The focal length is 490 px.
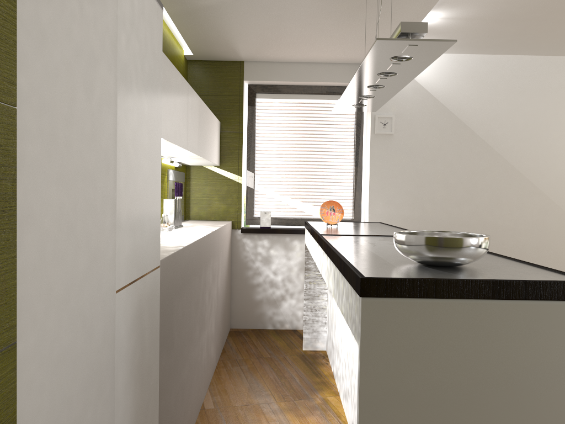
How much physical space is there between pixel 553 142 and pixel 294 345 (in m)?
3.17

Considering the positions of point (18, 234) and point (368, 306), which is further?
point (368, 306)

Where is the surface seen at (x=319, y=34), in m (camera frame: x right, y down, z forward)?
(0.30, -1.44, 3.99)

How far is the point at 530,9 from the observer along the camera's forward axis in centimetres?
359

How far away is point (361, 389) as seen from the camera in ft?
4.41

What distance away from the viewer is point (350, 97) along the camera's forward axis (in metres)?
3.13

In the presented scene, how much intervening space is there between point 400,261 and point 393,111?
3.33 m

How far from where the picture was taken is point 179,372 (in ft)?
7.79

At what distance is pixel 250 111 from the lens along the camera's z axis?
16.4 ft

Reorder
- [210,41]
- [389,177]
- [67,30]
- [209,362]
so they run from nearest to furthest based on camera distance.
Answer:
[67,30]
[209,362]
[210,41]
[389,177]

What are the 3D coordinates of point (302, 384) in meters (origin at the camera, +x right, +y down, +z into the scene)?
(0.14, 1.24, 3.51)

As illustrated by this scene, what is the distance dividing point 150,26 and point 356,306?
119cm

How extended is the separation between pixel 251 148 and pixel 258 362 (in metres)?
2.17

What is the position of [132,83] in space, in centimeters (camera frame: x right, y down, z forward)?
(-47, -40, 154)

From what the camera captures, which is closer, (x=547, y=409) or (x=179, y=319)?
(x=547, y=409)

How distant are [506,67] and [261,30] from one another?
97.9 inches

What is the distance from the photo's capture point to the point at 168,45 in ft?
13.1

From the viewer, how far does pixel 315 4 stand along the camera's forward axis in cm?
336

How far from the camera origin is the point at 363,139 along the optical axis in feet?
16.8

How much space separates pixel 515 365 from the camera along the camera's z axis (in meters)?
1.34

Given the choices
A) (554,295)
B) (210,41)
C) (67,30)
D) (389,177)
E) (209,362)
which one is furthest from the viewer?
(389,177)

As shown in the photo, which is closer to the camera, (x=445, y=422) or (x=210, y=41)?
(x=445, y=422)

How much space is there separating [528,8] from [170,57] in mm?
2795
